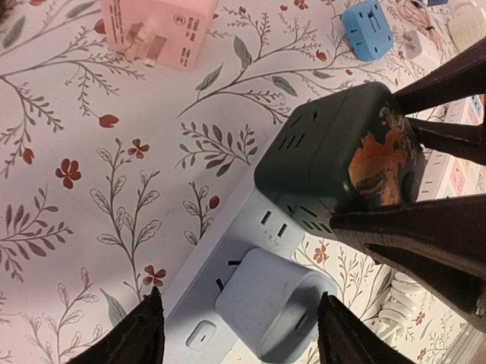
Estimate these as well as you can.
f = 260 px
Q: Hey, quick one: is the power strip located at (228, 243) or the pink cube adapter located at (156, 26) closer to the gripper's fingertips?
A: power strip
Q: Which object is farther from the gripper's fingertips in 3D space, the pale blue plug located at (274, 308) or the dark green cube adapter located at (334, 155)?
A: dark green cube adapter
